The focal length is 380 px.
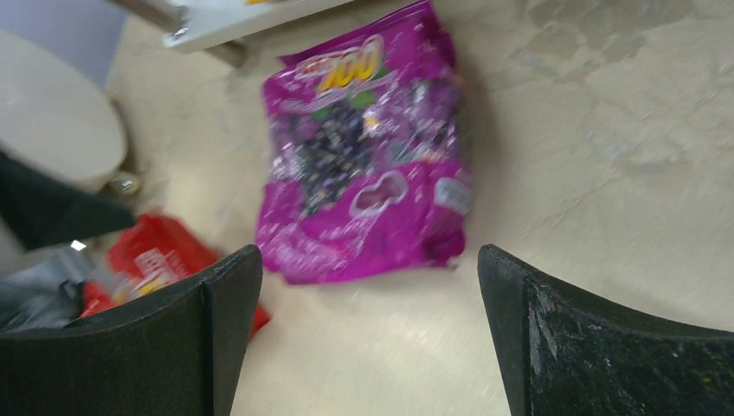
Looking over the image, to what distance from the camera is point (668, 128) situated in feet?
0.63

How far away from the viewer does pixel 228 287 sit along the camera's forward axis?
11.4 cm

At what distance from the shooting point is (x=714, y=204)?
181 mm

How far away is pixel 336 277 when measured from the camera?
0.23 meters

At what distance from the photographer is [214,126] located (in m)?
0.39

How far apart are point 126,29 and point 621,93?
0.60m

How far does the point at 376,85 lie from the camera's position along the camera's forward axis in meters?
0.22

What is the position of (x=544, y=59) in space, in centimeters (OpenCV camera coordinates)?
(10.4, -9.5, 22.8)

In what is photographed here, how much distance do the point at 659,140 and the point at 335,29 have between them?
250 mm

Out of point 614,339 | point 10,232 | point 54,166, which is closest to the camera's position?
point 614,339

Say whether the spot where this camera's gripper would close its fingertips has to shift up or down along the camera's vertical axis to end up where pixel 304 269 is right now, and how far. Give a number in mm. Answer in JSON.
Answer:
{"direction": "down", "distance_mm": 20}

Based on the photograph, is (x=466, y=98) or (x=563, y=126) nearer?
(x=563, y=126)

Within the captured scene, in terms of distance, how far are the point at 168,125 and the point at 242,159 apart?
5.72 inches

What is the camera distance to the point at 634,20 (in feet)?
0.67

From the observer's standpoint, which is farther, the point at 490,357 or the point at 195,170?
the point at 195,170

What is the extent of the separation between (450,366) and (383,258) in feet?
0.30

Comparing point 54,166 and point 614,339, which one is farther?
point 54,166

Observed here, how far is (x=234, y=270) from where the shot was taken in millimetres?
119

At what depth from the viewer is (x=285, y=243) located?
24.5 cm

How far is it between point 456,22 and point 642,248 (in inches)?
7.29

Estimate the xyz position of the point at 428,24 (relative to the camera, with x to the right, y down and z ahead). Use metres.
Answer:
(0.032, -0.110, 0.218)

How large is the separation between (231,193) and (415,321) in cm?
22.1

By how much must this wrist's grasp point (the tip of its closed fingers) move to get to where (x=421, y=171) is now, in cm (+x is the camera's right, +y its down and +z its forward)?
(2.7, -3.8, 5.5)

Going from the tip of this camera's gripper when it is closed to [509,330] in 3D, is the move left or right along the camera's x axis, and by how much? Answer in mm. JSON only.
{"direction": "right", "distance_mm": 44}

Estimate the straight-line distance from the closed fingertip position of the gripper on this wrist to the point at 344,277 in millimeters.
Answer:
81

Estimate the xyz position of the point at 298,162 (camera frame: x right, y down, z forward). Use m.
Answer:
(-0.051, -0.035, 0.252)

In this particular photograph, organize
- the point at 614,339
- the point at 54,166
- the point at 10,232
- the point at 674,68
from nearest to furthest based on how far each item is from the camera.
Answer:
the point at 614,339 < the point at 674,68 < the point at 10,232 < the point at 54,166
